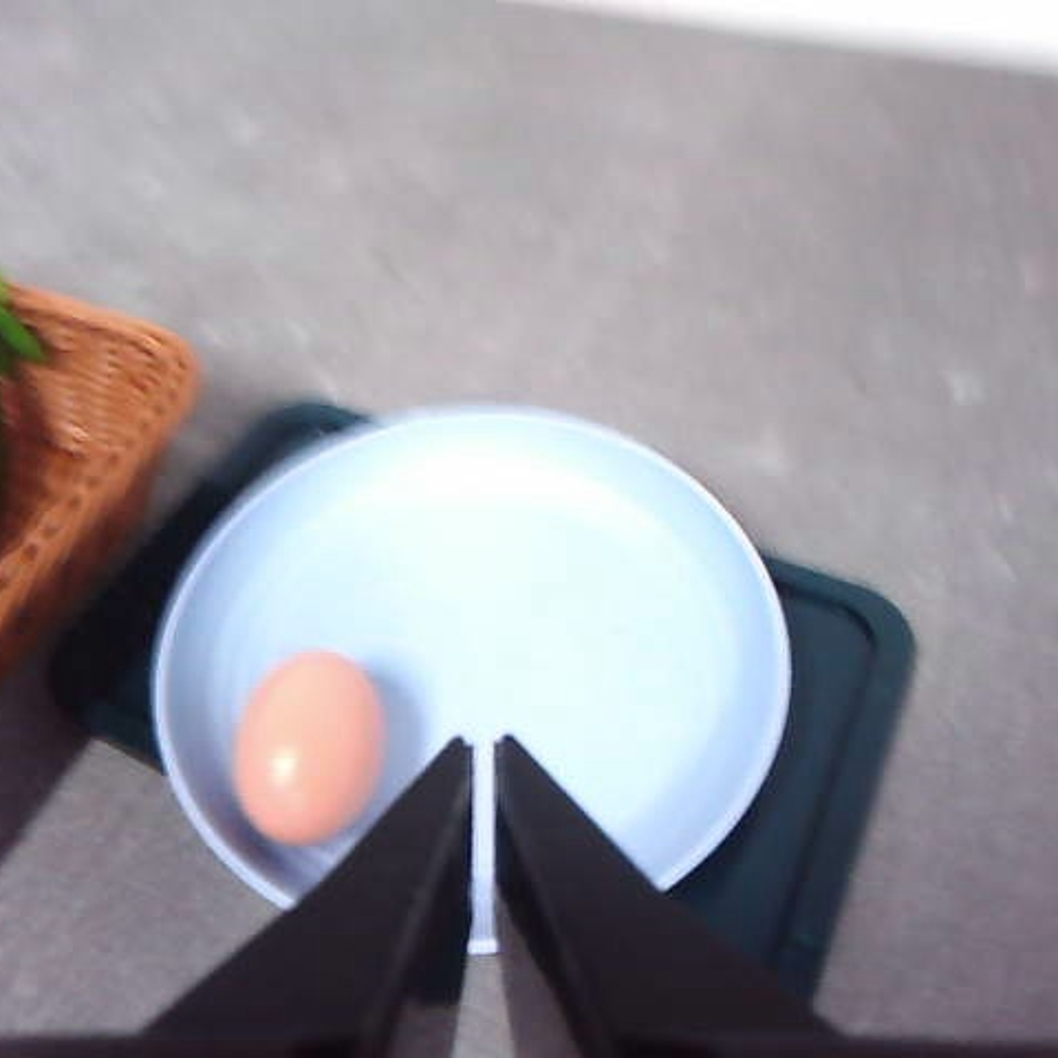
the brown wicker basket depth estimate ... 15.6 inches.
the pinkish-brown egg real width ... 1.7 inches.
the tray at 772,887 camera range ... 11.4 inches.
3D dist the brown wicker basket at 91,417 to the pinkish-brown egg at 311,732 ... 7.3 inches.
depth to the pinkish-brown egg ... 11.2 inches.
